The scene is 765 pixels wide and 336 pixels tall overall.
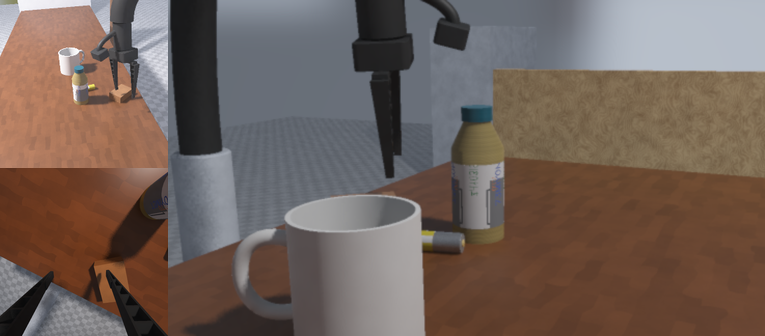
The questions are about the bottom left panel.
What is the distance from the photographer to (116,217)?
16.8 cm

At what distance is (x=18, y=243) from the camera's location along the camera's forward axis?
0.208 meters

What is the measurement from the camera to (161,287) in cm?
18.6

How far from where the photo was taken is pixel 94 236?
18.1cm

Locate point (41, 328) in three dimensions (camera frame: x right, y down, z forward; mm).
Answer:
(-434, 792, 1115)

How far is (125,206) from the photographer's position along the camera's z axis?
0.162m

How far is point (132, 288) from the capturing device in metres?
0.195

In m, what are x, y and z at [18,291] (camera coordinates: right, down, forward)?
(-0.628, 0.379, 1.035)

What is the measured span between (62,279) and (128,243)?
14.0 cm

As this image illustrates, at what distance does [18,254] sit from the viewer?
0.700 feet

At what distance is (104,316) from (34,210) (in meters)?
1.037

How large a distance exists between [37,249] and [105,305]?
0.173 m

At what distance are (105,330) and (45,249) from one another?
1111 mm

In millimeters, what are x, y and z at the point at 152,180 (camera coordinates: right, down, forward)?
(96, -100, 149)

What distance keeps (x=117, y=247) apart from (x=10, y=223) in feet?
0.645

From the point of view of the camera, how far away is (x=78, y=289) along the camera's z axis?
8.39 inches

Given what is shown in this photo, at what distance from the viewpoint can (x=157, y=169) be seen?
14.5cm
